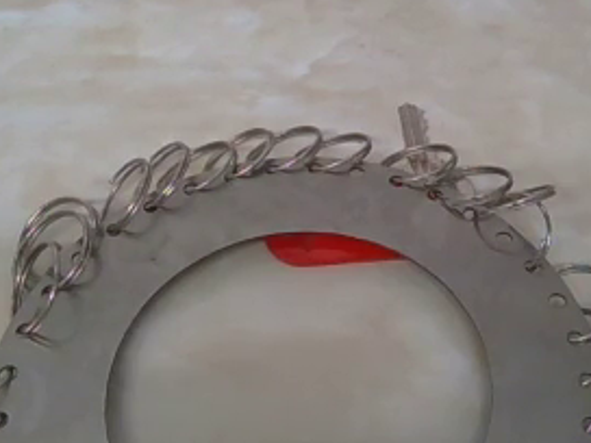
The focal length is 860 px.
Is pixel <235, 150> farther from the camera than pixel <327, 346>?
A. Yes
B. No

A.

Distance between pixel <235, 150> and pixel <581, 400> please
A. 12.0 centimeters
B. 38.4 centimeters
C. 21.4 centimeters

A.

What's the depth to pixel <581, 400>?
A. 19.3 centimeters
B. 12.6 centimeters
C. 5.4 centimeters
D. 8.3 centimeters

A.

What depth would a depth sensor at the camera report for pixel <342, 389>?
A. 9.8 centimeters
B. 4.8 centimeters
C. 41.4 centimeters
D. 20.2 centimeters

D.

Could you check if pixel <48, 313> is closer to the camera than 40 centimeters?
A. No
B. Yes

B.

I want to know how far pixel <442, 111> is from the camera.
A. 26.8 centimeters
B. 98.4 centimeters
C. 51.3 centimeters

A.

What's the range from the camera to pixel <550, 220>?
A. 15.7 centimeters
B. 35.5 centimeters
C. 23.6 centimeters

C.

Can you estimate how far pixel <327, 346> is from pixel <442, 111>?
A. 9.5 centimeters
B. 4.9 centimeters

A.

